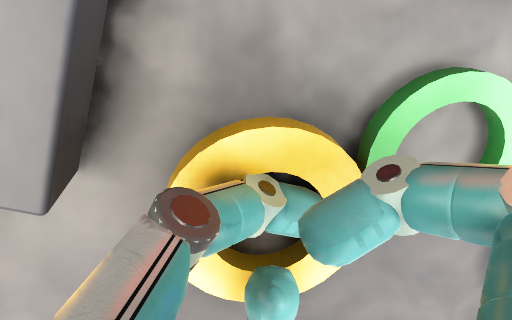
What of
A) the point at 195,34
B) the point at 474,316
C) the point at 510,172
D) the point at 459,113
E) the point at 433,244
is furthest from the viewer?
the point at 474,316

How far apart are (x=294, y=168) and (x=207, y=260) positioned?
4.8 centimetres

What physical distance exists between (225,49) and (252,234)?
5.8cm

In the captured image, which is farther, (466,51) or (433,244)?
(433,244)

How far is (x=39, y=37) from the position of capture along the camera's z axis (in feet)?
0.23

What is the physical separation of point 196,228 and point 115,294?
2.5 centimetres

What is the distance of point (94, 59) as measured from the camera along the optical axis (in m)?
0.10

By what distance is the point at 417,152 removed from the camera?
0.13m

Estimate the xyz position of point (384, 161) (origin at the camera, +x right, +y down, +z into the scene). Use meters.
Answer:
(0.036, 0.000, 0.095)

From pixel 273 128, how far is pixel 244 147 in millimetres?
11

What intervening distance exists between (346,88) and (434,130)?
4.1 cm

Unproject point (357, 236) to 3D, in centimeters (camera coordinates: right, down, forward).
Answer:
(2.6, 2.0, 8.7)

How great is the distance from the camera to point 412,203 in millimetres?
82

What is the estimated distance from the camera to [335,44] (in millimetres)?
109

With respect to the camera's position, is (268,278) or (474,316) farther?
(474,316)

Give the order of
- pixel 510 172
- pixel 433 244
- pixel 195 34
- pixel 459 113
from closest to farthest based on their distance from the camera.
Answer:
pixel 510 172 < pixel 195 34 < pixel 459 113 < pixel 433 244

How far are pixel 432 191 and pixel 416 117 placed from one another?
4.5 cm

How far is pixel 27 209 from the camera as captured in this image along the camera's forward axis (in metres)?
0.09

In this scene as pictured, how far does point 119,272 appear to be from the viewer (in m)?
0.06

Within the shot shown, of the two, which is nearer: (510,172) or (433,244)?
(510,172)

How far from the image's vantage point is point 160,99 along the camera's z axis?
0.11 m

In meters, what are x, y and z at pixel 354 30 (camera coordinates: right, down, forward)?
(0.031, -0.041, 0.108)

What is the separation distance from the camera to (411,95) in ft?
0.36
